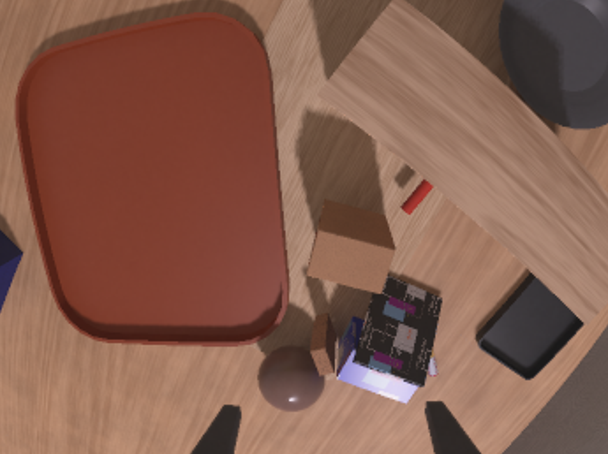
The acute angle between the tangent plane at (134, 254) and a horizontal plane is 0 deg.
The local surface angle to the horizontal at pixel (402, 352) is 50 deg.
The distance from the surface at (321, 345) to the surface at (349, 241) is 112 mm.
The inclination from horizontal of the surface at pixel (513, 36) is 28 deg.
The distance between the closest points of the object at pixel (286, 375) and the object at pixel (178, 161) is 14 mm.
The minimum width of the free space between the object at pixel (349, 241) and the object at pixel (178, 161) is 27 mm.
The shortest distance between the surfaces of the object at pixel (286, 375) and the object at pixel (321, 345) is 7 mm.
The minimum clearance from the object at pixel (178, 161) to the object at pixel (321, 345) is 29 mm.
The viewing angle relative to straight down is 18 deg.
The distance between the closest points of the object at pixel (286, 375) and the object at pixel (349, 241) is 104 mm.
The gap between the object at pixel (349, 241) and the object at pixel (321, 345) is 73 mm.
